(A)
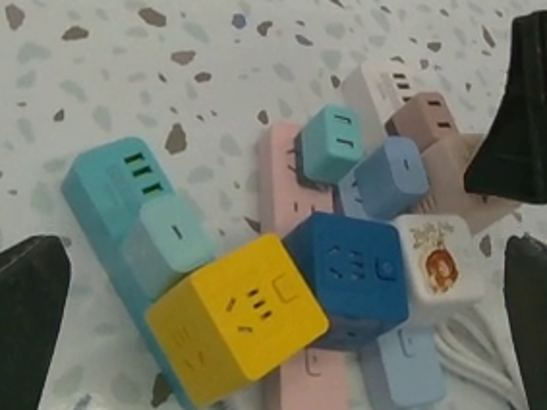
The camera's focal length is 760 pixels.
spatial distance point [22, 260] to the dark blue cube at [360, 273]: 0.304 metres.
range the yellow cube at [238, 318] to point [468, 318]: 0.245 metres.
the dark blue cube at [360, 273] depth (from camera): 0.419 metres.
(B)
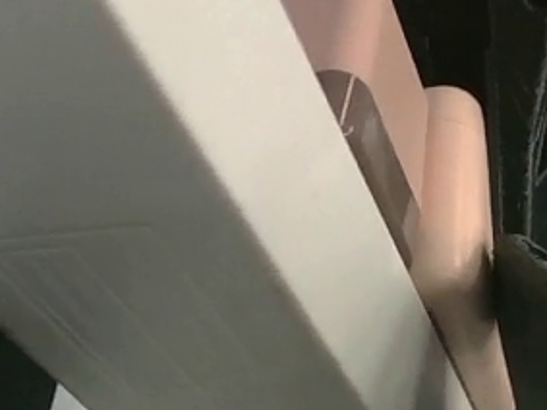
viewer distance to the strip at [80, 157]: 0.075 metres.
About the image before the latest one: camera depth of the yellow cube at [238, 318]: 0.369 metres.
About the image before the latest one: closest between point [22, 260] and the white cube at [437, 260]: Point [22, 260].
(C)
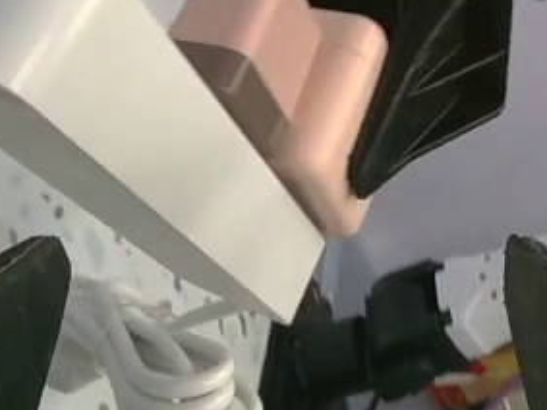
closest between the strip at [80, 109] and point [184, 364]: The strip at [80, 109].
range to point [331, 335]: 0.629 metres.
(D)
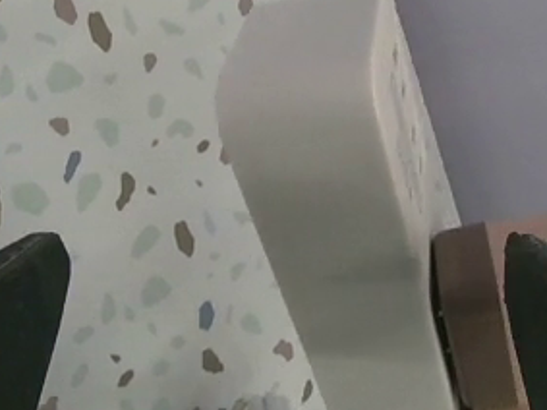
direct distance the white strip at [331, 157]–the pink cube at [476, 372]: 0.066 metres.
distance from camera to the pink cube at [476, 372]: 0.172 metres.
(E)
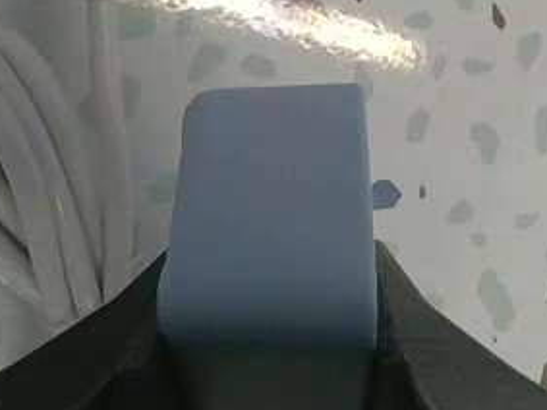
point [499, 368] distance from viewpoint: 0.084 metres.
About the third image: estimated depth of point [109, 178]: 0.163 metres.
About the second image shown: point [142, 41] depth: 0.064 metres.
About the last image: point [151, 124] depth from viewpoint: 0.224 metres.
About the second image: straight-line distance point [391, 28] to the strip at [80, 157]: 0.080 metres.
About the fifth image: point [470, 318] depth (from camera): 0.299 metres.
